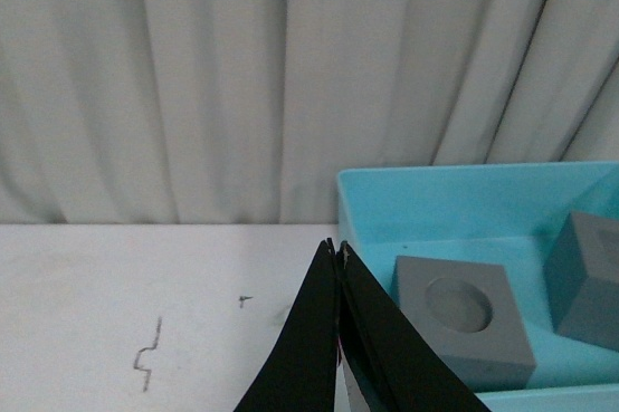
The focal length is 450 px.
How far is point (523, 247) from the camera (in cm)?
51.3
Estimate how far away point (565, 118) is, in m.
0.454
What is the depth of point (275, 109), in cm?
44.1
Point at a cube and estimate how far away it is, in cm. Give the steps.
Pixel: (593, 264)
Opposite edges: (593, 216), (593, 343)
Apparent span = 343 - 216 = 127 px
True span ≈ 11.6 cm
Distance = focal length · true span / apparent span = 450 · 11.6 / 127 = 41.1 cm
